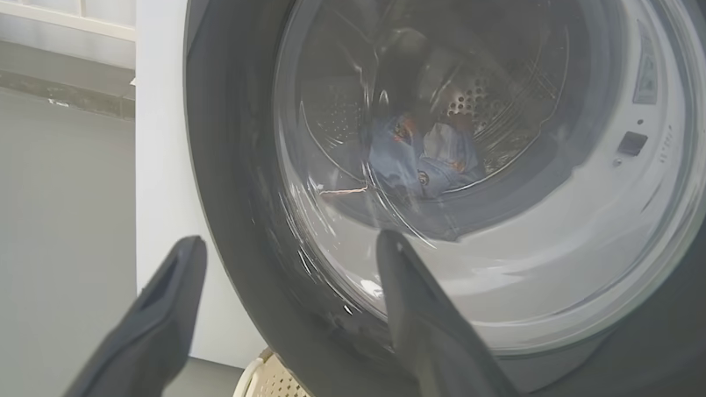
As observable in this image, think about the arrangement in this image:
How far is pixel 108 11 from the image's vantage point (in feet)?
3.168

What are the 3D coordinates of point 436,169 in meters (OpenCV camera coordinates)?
(0.092, -0.032, 0.490)

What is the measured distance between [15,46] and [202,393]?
3.654 ft

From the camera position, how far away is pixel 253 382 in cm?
46.7

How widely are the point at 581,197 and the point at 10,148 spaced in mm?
1060

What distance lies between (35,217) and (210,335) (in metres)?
0.452

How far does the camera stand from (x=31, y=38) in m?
1.041

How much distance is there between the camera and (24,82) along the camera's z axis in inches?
38.67

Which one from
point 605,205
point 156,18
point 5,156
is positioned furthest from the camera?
point 5,156

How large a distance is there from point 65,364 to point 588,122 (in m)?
0.683

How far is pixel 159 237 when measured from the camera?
1.572 feet

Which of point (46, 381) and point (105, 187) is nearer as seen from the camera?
point (46, 381)

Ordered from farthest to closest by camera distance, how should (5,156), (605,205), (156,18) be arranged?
(5,156), (605,205), (156,18)

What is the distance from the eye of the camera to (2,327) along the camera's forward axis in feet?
1.810

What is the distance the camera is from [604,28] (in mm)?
376

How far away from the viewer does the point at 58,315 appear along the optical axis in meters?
0.594

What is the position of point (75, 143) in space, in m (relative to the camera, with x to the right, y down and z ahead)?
(-0.646, -0.126, 0.922)

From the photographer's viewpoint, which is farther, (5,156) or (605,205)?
(5,156)

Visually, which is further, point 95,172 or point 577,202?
point 95,172

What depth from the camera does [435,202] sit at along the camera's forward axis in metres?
0.494

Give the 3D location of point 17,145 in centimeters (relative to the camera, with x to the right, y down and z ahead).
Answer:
(-74.8, -11.6, 86.2)

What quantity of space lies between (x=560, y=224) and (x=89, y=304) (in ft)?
2.142

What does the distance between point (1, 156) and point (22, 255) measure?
0.310 metres
